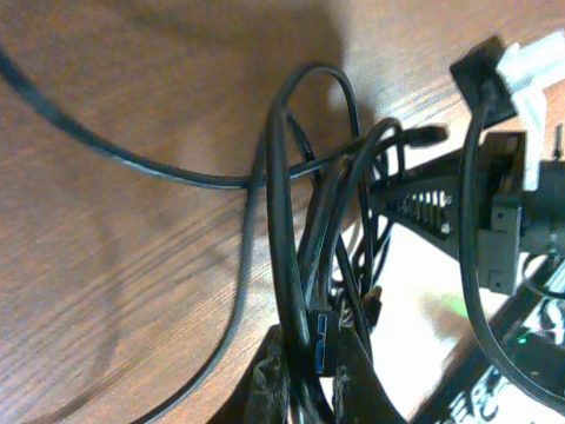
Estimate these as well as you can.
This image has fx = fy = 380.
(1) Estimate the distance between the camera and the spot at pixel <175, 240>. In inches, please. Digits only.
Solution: 8.7
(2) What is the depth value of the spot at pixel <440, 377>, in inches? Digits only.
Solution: 16.6
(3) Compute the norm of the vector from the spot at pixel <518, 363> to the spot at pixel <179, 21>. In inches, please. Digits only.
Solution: 19.6
